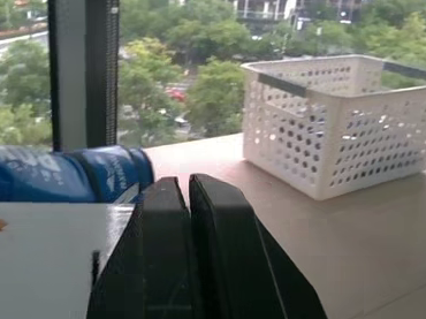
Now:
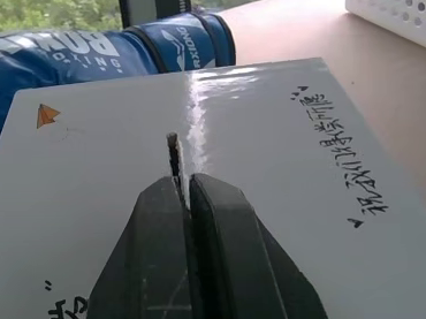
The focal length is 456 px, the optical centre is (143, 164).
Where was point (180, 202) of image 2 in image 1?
on the gripper
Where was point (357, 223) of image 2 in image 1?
out of view
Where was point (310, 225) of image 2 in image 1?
out of view
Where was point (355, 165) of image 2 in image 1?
hidden
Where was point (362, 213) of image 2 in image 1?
hidden
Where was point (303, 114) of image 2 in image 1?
hidden
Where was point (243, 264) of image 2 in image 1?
on the gripper
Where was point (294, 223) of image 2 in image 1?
out of view
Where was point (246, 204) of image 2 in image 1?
on the gripper
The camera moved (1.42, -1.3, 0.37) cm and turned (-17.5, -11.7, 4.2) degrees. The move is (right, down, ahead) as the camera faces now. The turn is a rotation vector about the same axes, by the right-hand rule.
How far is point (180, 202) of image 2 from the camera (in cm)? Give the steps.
Same point in image 1: it moves with the camera, so can't triangulate
Estimated depth ≈ 8.8 cm
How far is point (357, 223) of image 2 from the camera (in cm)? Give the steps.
Same point in image 1: out of view, so can't triangulate
Estimated depth ≈ 11.4 cm
